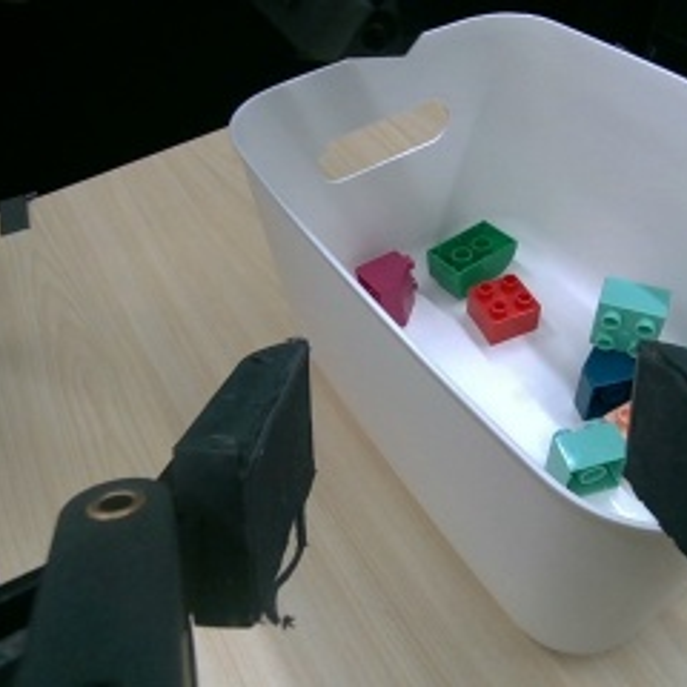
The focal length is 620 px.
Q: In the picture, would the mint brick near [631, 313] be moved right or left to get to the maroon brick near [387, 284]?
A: Left
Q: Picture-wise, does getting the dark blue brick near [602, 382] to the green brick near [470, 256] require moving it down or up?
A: Up
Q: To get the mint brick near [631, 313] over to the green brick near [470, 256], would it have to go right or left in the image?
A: Left
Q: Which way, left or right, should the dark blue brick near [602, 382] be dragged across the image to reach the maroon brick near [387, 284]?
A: Left
